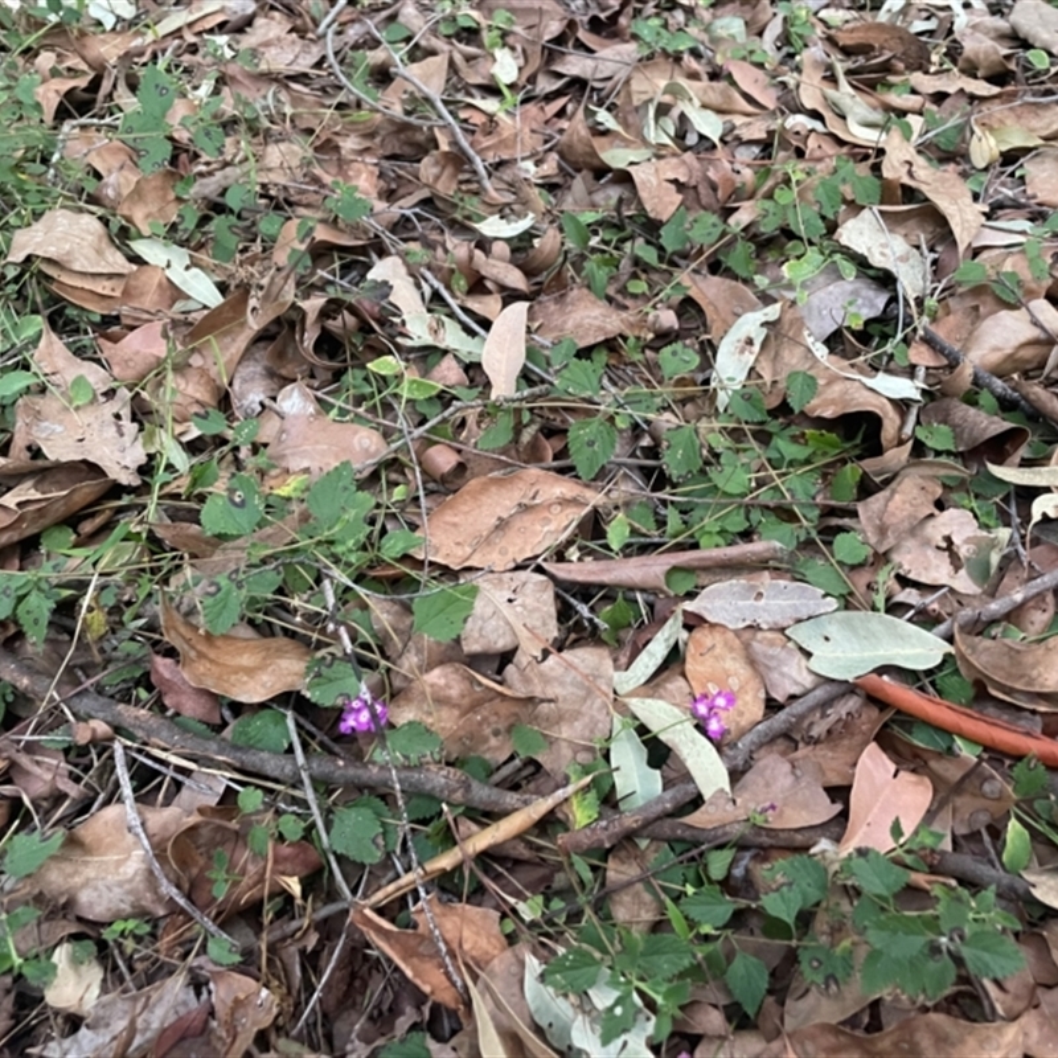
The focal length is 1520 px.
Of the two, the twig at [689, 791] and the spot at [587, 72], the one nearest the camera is the twig at [689, 791].
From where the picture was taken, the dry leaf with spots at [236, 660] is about 31.4 inches away.
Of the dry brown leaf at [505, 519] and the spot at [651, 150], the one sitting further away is the spot at [651, 150].
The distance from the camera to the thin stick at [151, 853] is 29.7 inches.
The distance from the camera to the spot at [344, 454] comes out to 34.8 inches.
